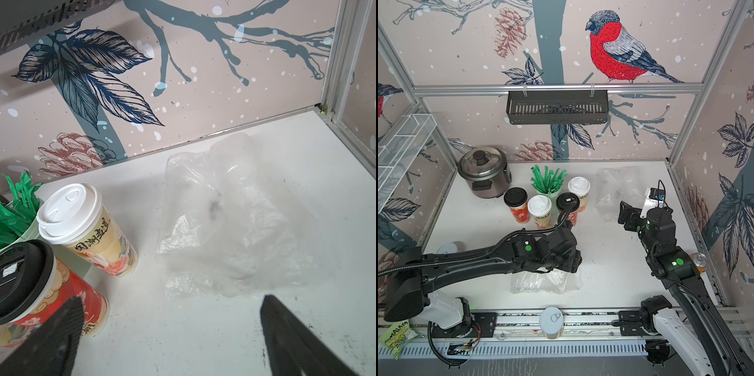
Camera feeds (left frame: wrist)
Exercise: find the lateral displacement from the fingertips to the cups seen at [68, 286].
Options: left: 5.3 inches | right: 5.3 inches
left: 5.3 inches
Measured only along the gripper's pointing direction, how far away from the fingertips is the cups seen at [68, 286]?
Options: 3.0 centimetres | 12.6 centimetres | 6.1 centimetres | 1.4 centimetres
12.6 centimetres
